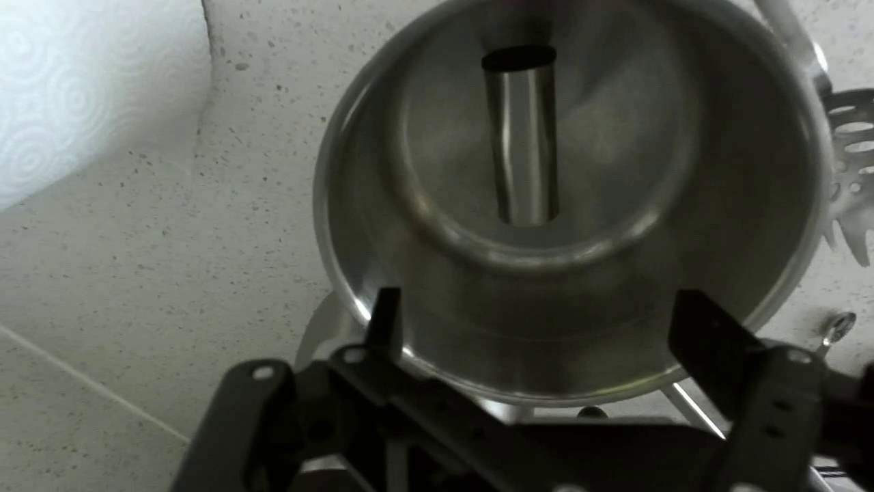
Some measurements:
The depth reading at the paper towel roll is 7.2 in.
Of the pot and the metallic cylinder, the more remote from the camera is the metallic cylinder.
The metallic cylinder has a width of 1.1 in.
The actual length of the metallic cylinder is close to 3.3 in.
